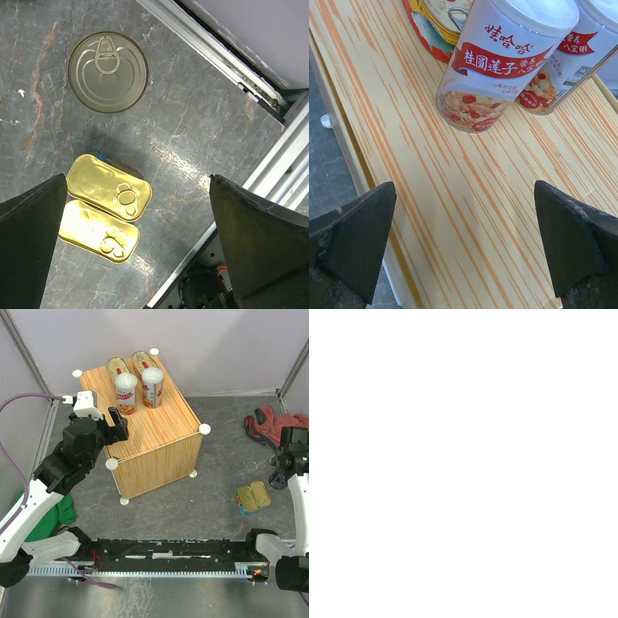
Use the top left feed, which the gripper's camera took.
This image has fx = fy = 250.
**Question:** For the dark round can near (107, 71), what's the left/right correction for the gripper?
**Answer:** Left 0.027 m.

